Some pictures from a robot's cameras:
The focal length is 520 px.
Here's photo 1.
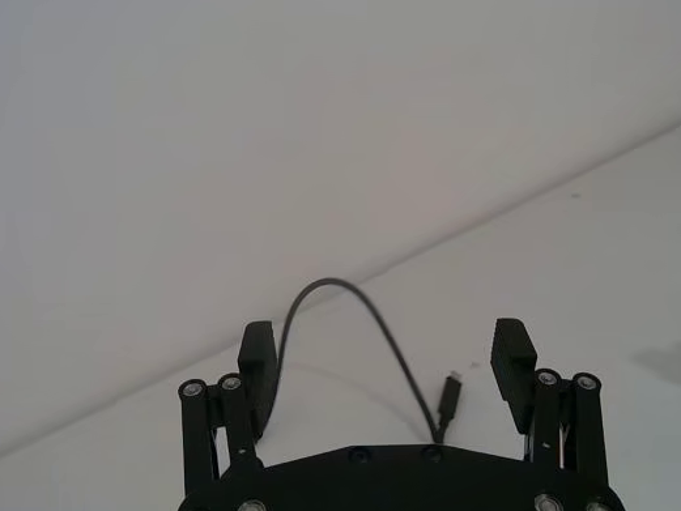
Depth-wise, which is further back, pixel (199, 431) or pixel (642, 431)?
pixel (642, 431)
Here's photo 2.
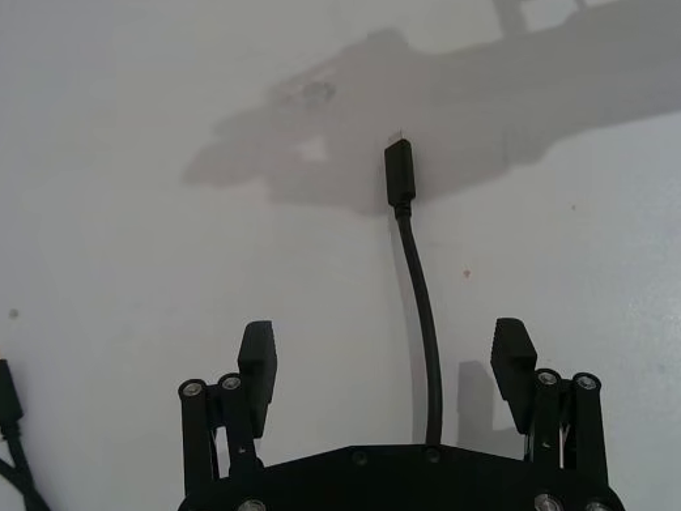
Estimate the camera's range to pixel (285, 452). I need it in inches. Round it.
approximately 7 inches
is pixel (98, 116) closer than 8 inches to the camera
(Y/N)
N
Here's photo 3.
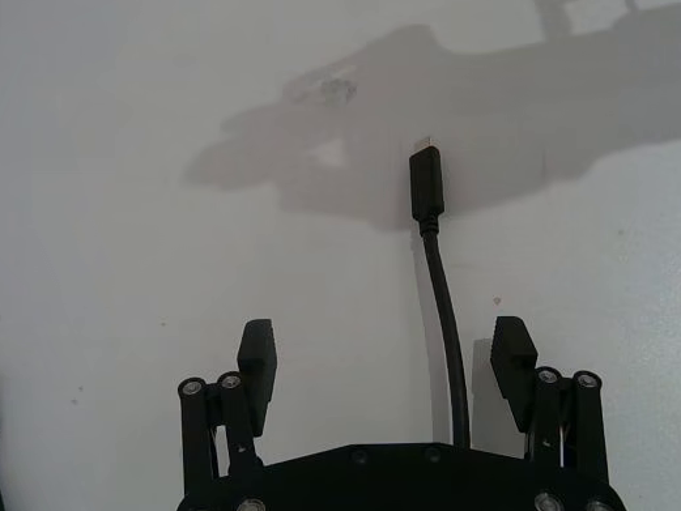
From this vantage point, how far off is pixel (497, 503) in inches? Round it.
approximately 4 inches
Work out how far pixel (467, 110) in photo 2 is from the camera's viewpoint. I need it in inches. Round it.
approximately 10 inches
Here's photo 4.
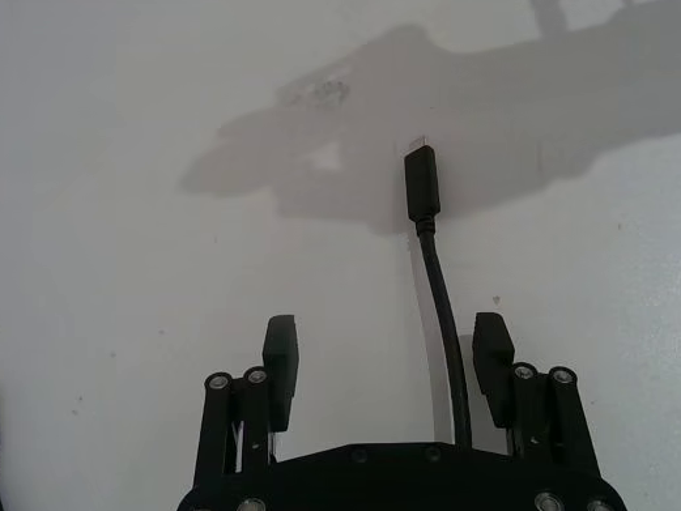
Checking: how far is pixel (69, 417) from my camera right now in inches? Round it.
approximately 7 inches
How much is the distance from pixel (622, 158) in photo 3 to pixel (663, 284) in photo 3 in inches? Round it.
approximately 2 inches
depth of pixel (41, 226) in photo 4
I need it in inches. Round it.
approximately 9 inches
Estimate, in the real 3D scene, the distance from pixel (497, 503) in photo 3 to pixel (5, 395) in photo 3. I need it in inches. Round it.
approximately 7 inches
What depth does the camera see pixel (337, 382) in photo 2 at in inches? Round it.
approximately 8 inches
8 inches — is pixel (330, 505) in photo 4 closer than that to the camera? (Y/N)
Y
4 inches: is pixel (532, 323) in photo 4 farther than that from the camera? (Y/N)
Y
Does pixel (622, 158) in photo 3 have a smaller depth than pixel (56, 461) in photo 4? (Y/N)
N
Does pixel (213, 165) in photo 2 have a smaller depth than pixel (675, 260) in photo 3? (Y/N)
N
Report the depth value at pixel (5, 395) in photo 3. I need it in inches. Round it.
approximately 7 inches
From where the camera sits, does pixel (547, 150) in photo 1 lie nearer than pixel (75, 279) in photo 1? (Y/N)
N
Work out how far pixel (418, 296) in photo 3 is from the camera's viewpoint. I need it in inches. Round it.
approximately 8 inches
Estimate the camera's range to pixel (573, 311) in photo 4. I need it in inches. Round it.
approximately 7 inches
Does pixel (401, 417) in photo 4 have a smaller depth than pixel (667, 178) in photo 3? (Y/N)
Y
